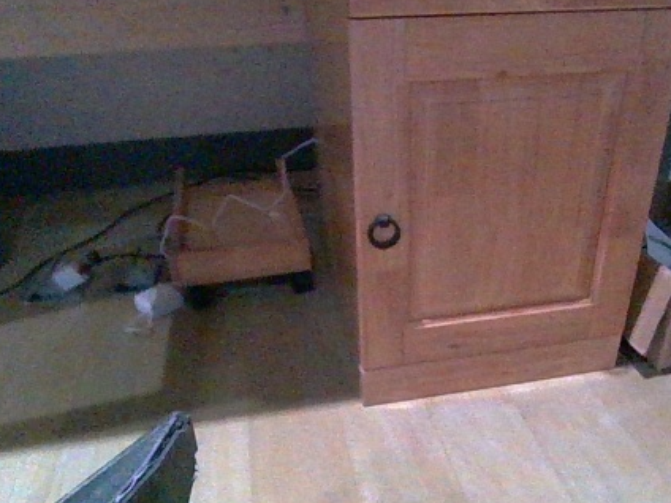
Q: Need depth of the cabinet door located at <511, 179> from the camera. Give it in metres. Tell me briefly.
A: I'd say 0.784 metres.
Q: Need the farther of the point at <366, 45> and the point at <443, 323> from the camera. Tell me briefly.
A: the point at <443, 323>
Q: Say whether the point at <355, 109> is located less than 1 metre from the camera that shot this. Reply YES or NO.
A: YES
